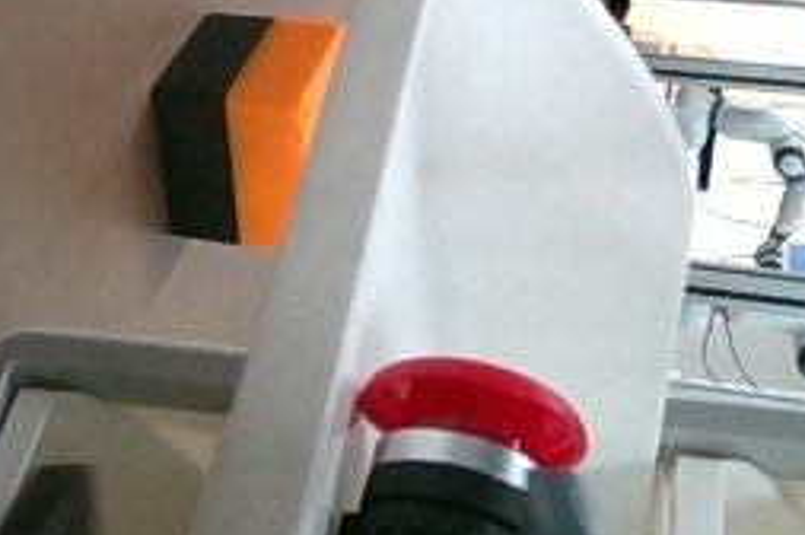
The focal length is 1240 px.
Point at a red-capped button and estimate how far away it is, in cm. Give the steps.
Pixel: (472, 396)
Edges: (369, 381), (586, 431)
Span in the image = √((586 − 369)² + (431 − 381)²) = 223 px
Actual span ≈ 3.4 cm
Depth = focal length × actual span / span in the image = 1240 × 3.4 / 223 = 18.9 cm
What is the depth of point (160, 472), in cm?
39.4
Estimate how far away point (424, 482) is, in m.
0.172
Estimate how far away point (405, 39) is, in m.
0.207
